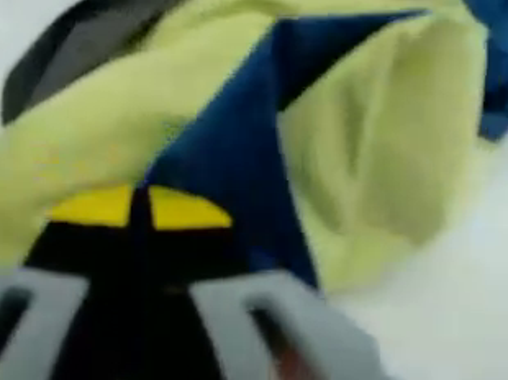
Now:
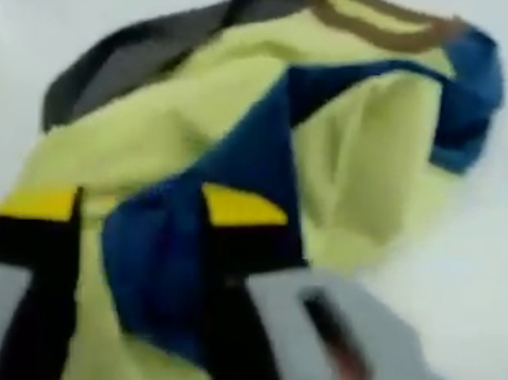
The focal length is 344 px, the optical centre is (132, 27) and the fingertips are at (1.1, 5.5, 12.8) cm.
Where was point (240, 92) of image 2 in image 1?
[219, 59]
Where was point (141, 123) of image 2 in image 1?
[106, 106]
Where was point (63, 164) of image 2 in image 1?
[22, 161]
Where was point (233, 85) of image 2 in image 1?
[211, 52]
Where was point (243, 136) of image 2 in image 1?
[223, 114]
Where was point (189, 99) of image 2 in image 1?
[160, 72]
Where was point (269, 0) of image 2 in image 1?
out of view
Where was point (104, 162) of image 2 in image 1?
[66, 156]
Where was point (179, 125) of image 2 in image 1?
[149, 105]
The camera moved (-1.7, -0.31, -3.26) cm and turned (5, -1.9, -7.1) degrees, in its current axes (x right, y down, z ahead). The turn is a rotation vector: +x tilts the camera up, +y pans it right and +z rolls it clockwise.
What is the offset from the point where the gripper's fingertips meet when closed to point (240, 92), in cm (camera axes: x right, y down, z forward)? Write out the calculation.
In image 1: (219, 59)
Lens distortion: too large to triangulate
Depth by eye: about 19.5 cm
Right of the camera: about 6.4 cm
Down from the camera: about 3.9 cm
Offset = (right, down, depth) - fingertips = (6.4, 3.9, 19.5) - (1.1, 5.5, 12.8) = (5.3, -1.6, 6.7) cm
Would closing now pinch that exact spot? no
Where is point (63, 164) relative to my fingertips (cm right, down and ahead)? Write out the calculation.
In image 1: (22, 161)
Lens distortion: too large to triangulate
Depth by eye: about 16.2 cm
Right of the camera: about -3.5 cm
Down from the camera: about 7.0 cm
Offset = (right, down, depth) - fingertips = (-3.5, 7.0, 16.2) - (1.1, 5.5, 12.8) = (-4.6, 1.5, 3.4) cm
Would closing now pinch that exact spot? no
